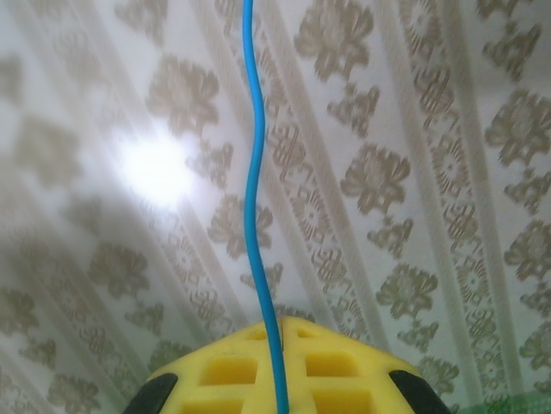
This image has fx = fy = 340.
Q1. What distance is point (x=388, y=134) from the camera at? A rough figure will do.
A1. 31 cm

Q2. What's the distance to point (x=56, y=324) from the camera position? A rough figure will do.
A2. 38 cm

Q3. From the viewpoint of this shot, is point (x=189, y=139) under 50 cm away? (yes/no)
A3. yes

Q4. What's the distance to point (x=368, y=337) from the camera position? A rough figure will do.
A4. 39 cm

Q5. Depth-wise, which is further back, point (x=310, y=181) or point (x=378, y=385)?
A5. point (x=310, y=181)

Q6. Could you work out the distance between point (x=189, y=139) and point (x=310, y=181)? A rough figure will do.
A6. 12 cm

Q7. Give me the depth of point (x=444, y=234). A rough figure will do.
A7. 35 cm

